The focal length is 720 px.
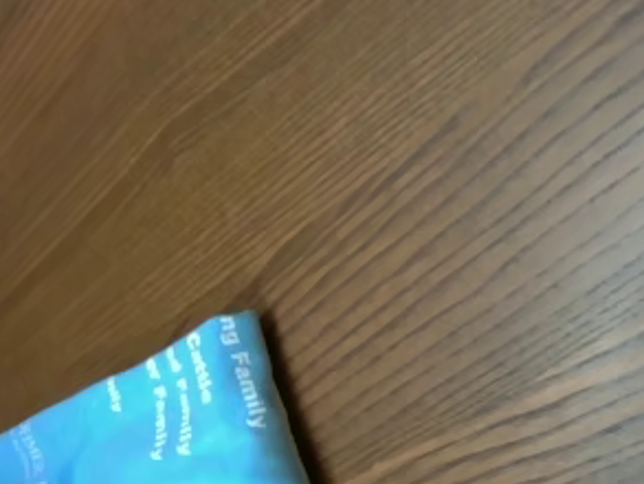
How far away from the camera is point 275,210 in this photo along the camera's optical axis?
1.232 ft

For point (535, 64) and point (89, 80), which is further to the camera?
point (89, 80)

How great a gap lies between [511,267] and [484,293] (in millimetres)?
17

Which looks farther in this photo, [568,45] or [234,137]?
[234,137]

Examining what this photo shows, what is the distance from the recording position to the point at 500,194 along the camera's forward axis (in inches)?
12.05

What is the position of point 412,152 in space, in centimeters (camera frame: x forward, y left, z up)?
(33.1, -4.3, 4.1)

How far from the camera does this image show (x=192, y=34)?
0.412 meters

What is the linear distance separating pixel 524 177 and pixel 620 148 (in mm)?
42

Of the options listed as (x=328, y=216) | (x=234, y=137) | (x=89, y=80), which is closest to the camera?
(x=328, y=216)

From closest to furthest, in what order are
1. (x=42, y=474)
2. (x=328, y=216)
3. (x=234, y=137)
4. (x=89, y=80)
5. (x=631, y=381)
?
(x=631, y=381) < (x=328, y=216) < (x=234, y=137) < (x=42, y=474) < (x=89, y=80)

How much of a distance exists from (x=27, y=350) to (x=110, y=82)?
18.5 centimetres

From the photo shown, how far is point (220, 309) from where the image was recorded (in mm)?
395

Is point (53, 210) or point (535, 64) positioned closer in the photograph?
point (535, 64)

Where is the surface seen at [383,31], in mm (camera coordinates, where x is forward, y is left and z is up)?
(342, -30, 99)

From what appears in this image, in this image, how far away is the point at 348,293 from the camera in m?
0.349

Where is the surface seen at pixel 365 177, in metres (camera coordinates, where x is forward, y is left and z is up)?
(0.345, -0.022, 0.031)

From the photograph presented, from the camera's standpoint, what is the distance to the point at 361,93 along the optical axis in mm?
348

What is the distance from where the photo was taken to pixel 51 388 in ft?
1.558

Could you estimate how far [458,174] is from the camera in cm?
31.7

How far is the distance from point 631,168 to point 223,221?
0.705 feet

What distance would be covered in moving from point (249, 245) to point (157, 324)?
0.268 feet

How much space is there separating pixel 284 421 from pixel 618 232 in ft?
0.587

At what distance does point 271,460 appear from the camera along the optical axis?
1.088 feet
